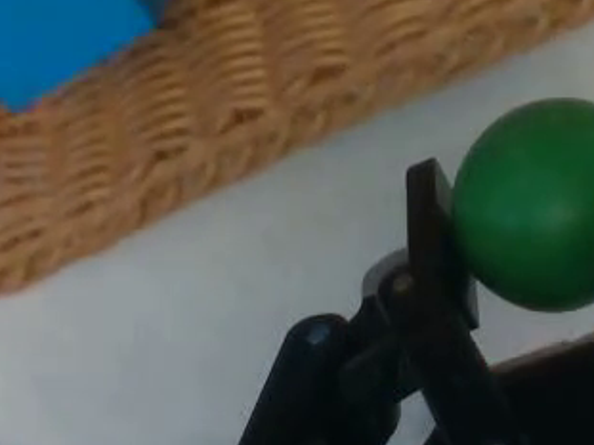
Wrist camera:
### I'd like to know which is nearer the camera: pixel x=211, y=207 or pixel x=342, y=27.
pixel x=342, y=27

### I'd like to know which is nearer the camera: pixel x=170, y=302 or pixel x=503, y=33.
pixel x=503, y=33

### I'd like to know which is nearer the camera: pixel x=224, y=130 or pixel x=289, y=190.
pixel x=224, y=130

